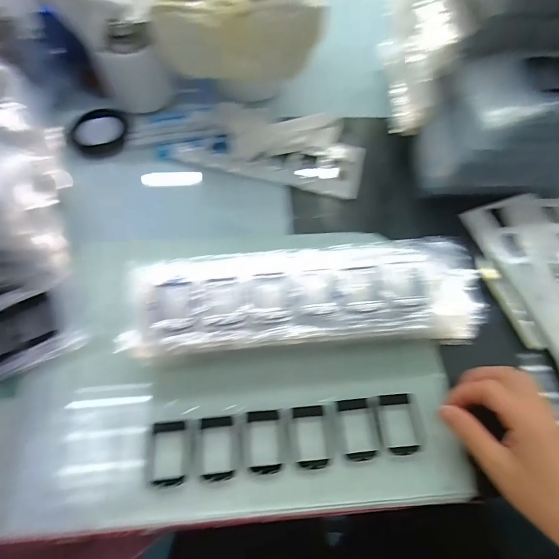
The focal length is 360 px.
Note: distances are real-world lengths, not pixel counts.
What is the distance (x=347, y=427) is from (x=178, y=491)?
0.15 meters

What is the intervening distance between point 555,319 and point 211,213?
0.49m

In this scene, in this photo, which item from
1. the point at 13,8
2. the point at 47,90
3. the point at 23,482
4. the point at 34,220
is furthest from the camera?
the point at 47,90

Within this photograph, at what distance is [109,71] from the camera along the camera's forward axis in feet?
1.53

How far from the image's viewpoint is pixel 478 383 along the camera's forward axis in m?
0.32

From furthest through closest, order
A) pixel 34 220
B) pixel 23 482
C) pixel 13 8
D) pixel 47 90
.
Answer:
pixel 47 90
pixel 13 8
pixel 34 220
pixel 23 482

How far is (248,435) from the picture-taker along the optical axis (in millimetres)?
319

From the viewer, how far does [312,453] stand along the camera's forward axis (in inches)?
12.36

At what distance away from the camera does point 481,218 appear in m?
0.42

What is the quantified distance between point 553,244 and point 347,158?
0.857 ft

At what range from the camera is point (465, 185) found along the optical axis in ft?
1.41

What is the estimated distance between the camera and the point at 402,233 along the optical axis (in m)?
0.54

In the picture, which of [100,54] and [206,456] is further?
[100,54]

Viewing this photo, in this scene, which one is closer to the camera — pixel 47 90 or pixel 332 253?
pixel 332 253

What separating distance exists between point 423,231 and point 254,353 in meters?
0.30

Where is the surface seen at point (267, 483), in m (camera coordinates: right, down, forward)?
(-0.010, 0.171, 0.304)

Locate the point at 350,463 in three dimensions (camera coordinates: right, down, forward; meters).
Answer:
(0.061, 0.158, 0.312)

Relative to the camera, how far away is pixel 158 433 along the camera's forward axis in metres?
0.32

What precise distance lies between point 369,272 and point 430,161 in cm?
19.2

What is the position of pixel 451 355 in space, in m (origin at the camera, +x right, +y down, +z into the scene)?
(0.176, 0.078, 0.371)

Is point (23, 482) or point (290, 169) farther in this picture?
point (290, 169)

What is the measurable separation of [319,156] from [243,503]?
0.39 metres

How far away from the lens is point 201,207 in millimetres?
604
